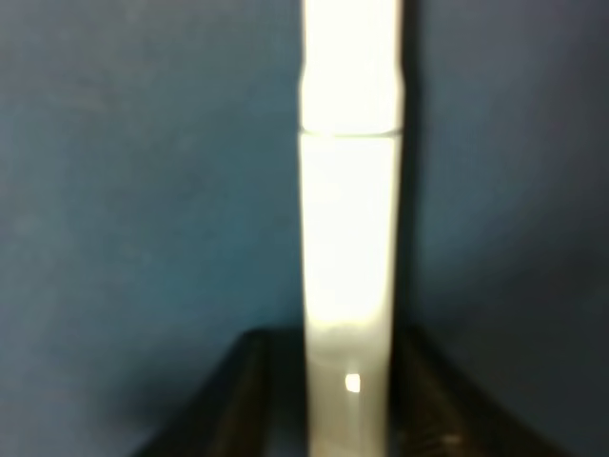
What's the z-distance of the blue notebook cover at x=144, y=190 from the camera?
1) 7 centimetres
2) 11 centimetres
2) 11 centimetres
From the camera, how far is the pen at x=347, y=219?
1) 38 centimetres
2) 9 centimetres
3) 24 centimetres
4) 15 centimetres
2) 9 centimetres
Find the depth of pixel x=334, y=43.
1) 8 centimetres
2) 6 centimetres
1) 8 centimetres
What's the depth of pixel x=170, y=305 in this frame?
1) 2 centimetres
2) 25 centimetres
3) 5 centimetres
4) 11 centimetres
4) 11 centimetres
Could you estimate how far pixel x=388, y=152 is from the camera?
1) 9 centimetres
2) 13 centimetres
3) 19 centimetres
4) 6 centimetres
1) 9 centimetres
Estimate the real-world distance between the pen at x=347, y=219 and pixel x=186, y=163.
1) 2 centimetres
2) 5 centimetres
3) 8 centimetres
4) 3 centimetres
4) 3 centimetres
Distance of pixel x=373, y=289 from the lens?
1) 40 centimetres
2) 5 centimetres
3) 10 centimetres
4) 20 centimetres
3) 10 centimetres
